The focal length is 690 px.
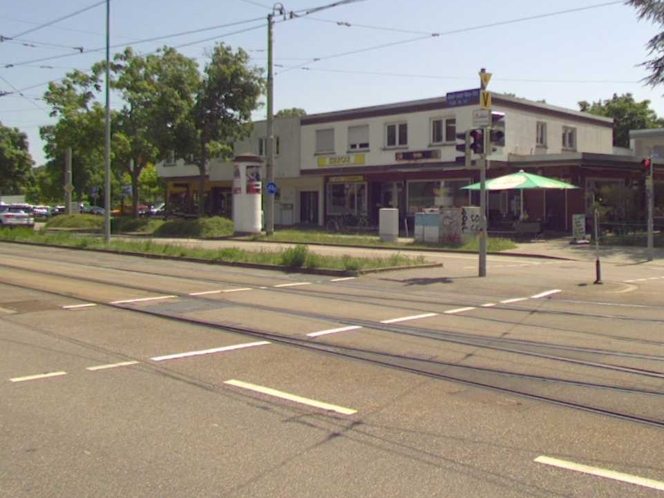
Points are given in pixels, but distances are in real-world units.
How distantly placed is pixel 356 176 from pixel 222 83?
31.9 feet

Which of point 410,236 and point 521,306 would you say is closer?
point 521,306

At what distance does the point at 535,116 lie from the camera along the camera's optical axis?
117ft

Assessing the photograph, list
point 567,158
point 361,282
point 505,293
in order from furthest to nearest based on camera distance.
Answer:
point 567,158
point 361,282
point 505,293

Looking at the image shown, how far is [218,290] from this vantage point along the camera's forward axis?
1341 cm

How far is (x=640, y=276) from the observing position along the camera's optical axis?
16.4 meters

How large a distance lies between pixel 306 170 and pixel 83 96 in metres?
14.9

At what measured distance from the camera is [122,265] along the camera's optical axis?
1957 centimetres

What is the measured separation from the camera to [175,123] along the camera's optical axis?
38.1m

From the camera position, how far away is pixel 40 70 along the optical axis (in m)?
27.0

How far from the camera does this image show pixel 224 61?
1547 inches

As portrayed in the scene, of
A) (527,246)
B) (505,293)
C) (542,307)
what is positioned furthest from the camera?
(527,246)

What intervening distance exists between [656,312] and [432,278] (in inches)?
218

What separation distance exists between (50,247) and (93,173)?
142 ft

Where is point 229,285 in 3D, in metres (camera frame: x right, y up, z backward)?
(-2.06, -0.70, -14.41)

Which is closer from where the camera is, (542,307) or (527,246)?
(542,307)

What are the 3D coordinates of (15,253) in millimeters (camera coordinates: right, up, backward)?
(-11009, -75, -25199)

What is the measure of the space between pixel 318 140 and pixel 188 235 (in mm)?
9669

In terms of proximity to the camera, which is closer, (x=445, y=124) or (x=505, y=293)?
(x=505, y=293)

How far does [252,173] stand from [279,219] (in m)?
11.9

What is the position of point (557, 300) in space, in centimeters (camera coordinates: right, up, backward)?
(382, -86, -1150)

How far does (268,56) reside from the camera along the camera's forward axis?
33855 millimetres

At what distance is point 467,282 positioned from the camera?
46.5 ft
